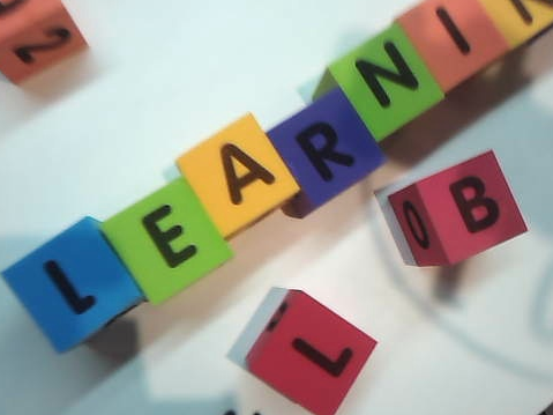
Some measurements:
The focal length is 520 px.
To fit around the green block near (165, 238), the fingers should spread 48 mm.
